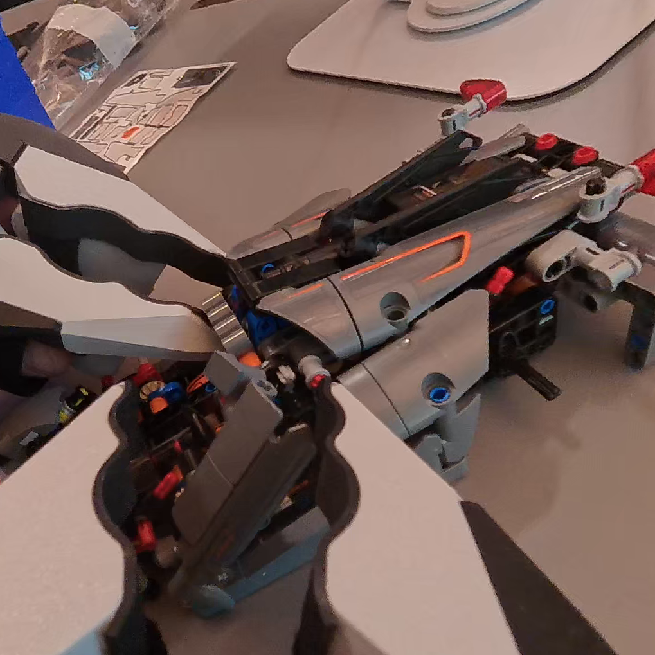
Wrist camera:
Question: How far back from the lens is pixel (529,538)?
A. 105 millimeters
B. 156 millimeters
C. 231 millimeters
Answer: B.

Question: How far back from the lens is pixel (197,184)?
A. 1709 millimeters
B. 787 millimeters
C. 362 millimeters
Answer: C.

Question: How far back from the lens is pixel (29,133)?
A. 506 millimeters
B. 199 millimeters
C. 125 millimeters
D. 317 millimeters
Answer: B.

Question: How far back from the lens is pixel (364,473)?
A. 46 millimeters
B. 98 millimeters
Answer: B.

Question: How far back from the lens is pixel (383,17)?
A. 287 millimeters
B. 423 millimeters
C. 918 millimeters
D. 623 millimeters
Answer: B.

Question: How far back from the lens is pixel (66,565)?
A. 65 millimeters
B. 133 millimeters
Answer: A.

